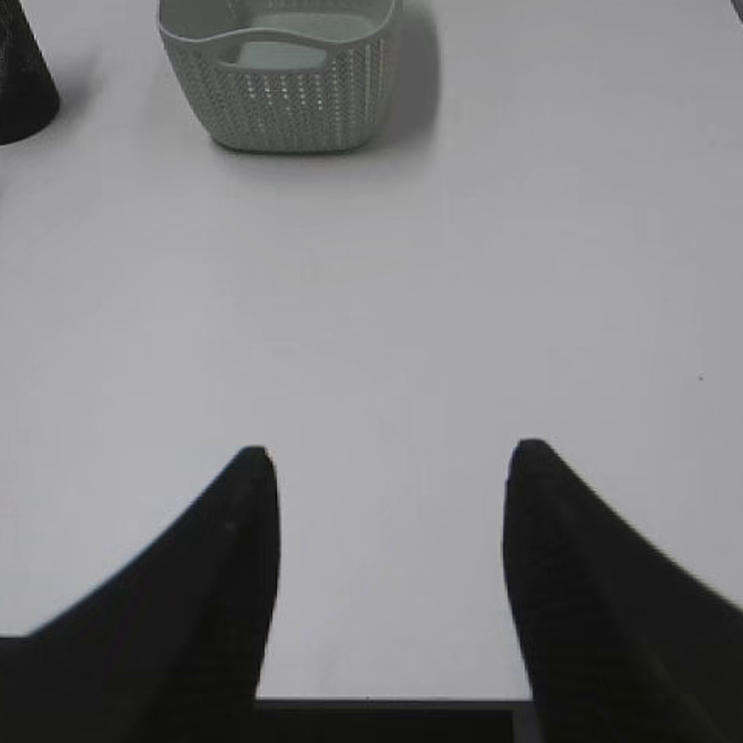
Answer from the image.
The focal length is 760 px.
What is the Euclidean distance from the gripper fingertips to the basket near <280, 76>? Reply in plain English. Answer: The gap from the gripper tips to the basket near <280, 76> is around 39.0 cm.
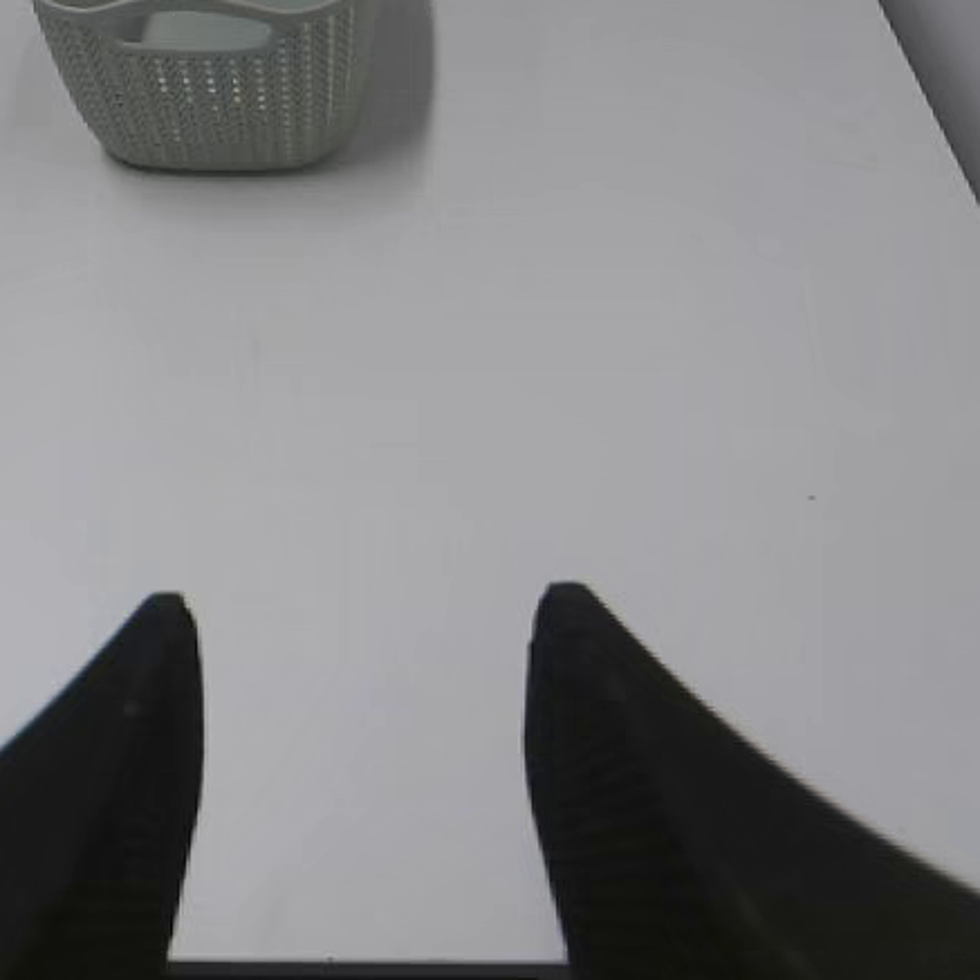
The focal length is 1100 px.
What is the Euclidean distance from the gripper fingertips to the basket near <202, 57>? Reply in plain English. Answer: The gap from the gripper tips to the basket near <202, 57> is around 38.8 cm.
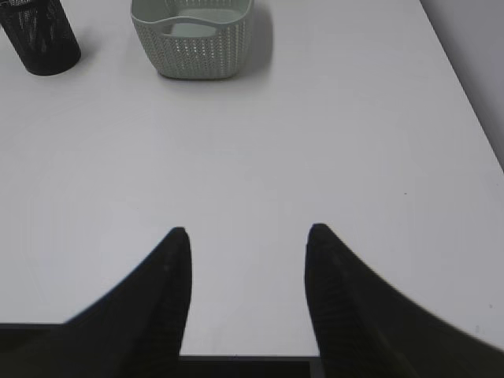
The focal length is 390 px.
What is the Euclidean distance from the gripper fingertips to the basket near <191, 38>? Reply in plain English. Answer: The gap from the gripper tips to the basket near <191, 38> is around 38.8 cm.
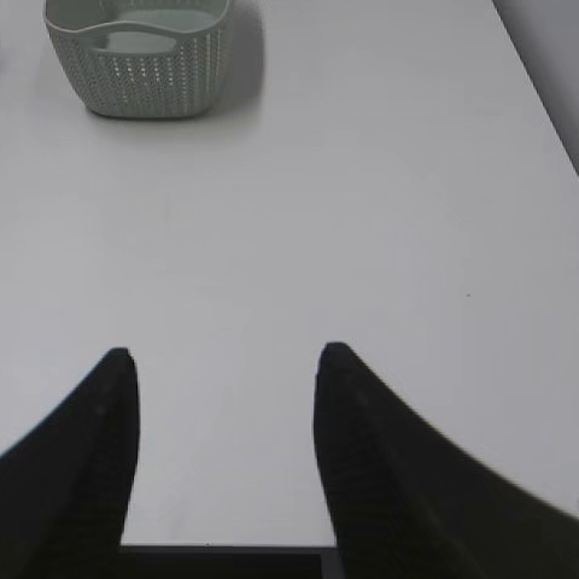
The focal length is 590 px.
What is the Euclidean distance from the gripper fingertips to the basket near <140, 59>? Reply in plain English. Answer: The gap from the gripper tips to the basket near <140, 59> is around 38.9 cm.
